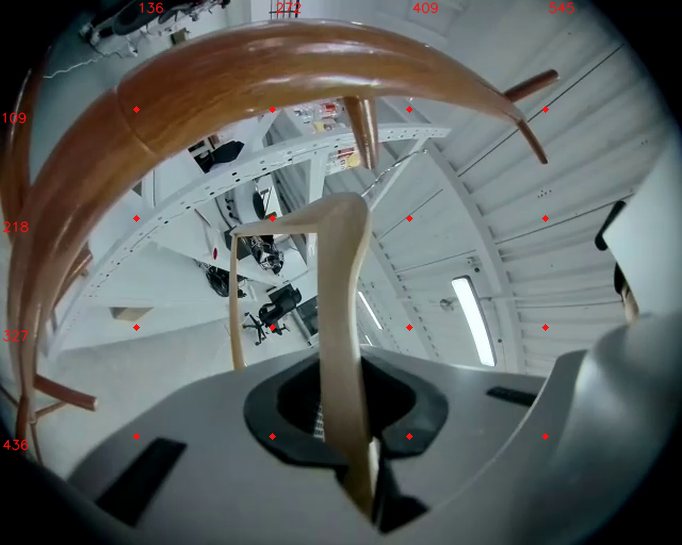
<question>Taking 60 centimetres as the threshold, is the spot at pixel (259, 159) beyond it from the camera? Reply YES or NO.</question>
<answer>NO</answer>
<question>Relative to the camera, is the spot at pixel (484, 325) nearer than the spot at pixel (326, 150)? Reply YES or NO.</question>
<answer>NO</answer>
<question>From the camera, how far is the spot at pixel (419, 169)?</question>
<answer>147.3 centimetres</answer>
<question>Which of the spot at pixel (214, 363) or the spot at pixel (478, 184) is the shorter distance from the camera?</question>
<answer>The spot at pixel (478, 184)</answer>
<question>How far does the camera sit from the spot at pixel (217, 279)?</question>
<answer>108.5 centimetres</answer>
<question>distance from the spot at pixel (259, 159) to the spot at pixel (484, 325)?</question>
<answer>193.7 centimetres</answer>
